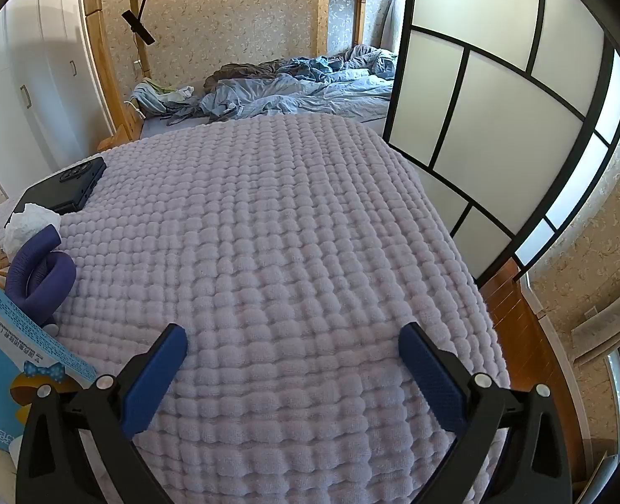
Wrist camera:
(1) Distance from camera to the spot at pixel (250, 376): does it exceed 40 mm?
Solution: yes
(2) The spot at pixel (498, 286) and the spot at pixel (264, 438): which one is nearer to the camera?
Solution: spot at pixel (264, 438)
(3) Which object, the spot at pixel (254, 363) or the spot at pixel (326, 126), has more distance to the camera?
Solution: spot at pixel (326, 126)
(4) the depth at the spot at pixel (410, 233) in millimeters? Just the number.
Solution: 149
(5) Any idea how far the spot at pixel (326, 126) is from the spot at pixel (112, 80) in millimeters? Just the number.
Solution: 1027
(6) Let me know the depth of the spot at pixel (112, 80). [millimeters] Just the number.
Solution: 605
